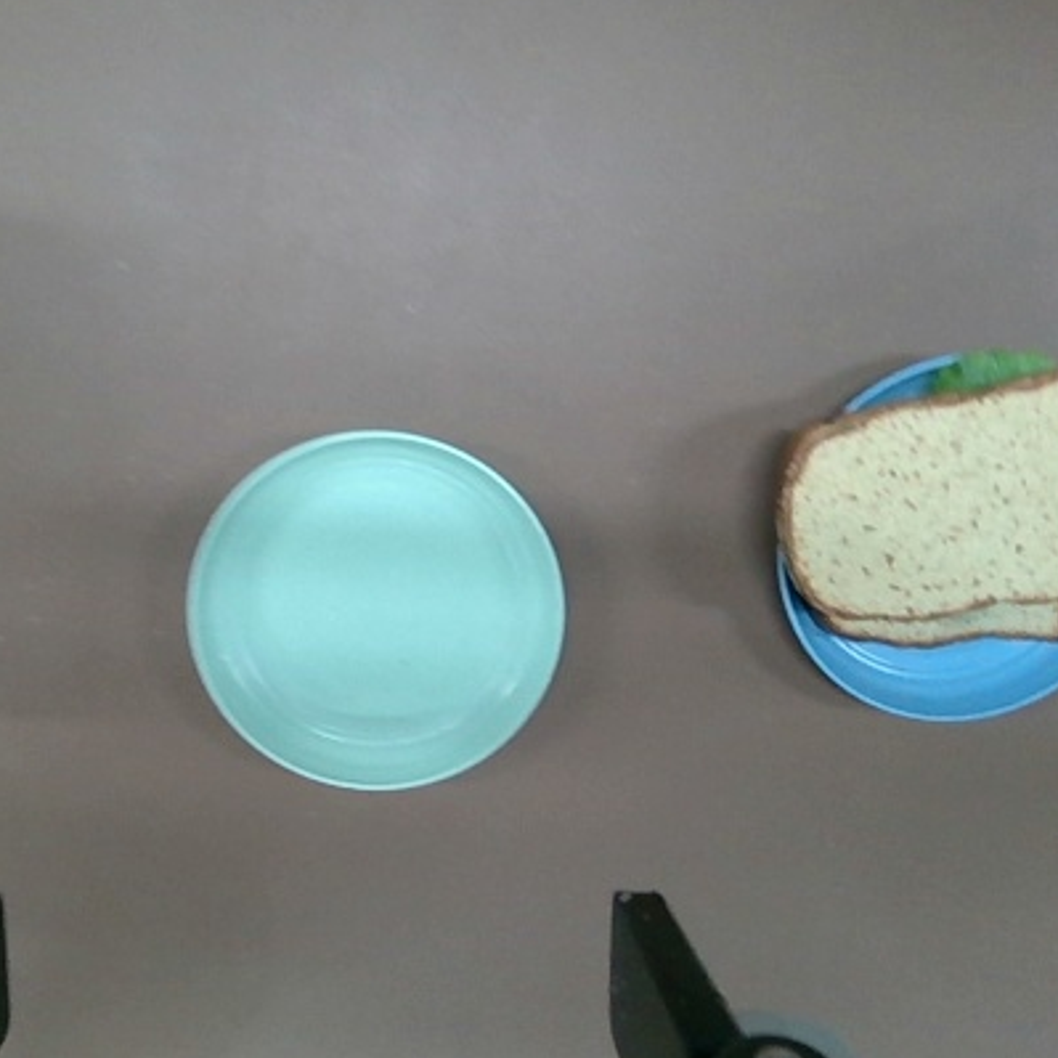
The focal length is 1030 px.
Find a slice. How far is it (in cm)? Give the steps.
Pixel: (932, 507)
Edges: (923, 397), (951, 610)
Span in pixels = sqrt((951 - 923)**2 + (610 - 397)**2) = 215 px
Physical span ~ 11.0 cm
Distance from the camera = focal length * physical span / span in pixels = 1030 * 11.0 / 215 = 52.7 cm
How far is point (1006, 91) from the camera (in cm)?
51.5
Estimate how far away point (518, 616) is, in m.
0.560
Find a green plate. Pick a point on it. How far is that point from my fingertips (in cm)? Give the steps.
Where the fingertips would meet: at (312, 914), depth ~ 16.4 cm
Green plate: at (377, 582), depth ~ 56.3 cm
Forward = object depth - fingertip depth = 56.3 - 16.4 = 39.9 cm
Right of the fingertips ~ 1.1 cm
Down from the fingertips ~ -3.2 cm
Distance = sqrt(forward**2 + right**2 + down**2) = sqrt(39.9**2 + 1.1**2 + (-3.2)**2) = 40.0 cm
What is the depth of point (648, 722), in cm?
58.3
